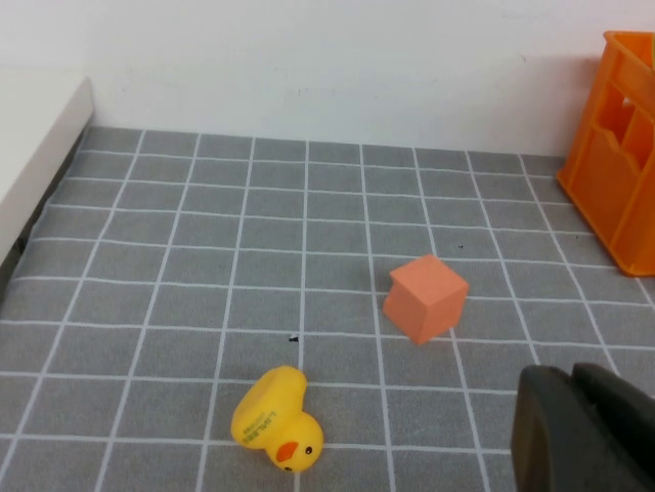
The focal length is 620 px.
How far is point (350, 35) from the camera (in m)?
0.52
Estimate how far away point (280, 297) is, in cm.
42.0
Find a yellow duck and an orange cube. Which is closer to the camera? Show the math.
Yellow duck: at (271, 422), depth ≈ 30.3 cm
Orange cube: at (424, 302), depth ≈ 37.4 cm
Compare the depths: 30.3 < 37.4
Closer: yellow duck
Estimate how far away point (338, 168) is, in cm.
55.2
